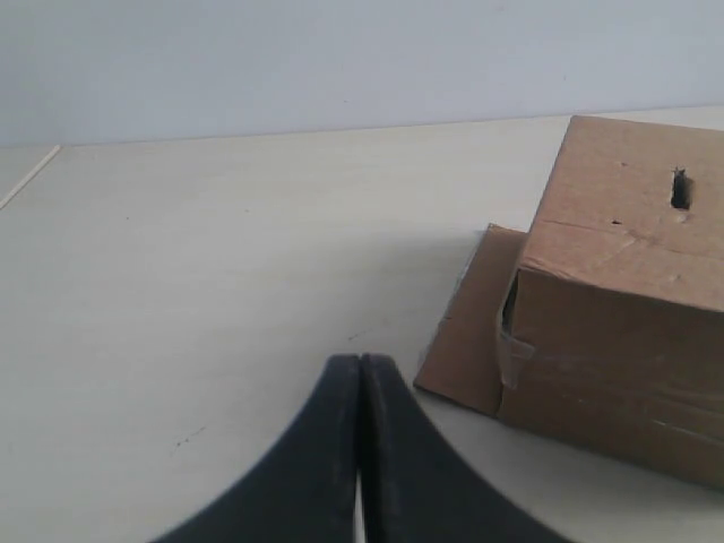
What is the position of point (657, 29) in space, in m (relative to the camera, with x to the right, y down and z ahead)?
(0.324, -0.236, 0.613)

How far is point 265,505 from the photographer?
0.065 meters

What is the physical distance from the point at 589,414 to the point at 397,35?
465 mm

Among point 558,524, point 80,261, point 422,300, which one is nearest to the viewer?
point 558,524

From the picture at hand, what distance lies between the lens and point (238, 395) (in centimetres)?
34.8

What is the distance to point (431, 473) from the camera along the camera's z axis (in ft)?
0.243

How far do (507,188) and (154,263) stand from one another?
1.082ft

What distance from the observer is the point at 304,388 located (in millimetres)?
348

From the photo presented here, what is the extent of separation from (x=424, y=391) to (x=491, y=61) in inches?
17.07

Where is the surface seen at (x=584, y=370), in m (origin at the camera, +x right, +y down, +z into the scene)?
(0.106, 0.058, 0.264)

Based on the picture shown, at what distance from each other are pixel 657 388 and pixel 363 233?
281 mm

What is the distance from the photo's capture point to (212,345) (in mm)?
387

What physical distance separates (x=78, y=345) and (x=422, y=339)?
0.242 m

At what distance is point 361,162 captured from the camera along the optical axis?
1.987 ft

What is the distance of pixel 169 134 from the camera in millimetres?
686

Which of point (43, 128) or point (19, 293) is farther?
point (43, 128)

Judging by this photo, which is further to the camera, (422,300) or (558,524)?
(422,300)

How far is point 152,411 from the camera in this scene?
0.343 metres

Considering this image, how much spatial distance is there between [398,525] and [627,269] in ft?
0.726

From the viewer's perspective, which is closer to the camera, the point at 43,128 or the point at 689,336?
the point at 689,336

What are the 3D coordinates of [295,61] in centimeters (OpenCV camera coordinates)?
(-7.2, -20.8, 63.0)

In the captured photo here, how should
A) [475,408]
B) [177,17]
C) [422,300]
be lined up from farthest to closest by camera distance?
[177,17]
[422,300]
[475,408]

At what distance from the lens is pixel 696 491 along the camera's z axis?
276mm
